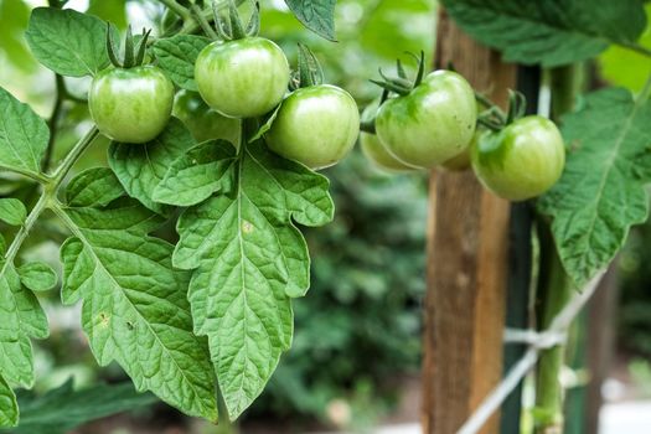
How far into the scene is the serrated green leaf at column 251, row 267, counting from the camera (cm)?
55
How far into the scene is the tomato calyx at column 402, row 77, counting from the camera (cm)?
64
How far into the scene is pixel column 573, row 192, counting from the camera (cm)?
70
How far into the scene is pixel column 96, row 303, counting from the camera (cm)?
55
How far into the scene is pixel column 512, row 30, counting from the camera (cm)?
79
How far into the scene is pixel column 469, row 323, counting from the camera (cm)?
86
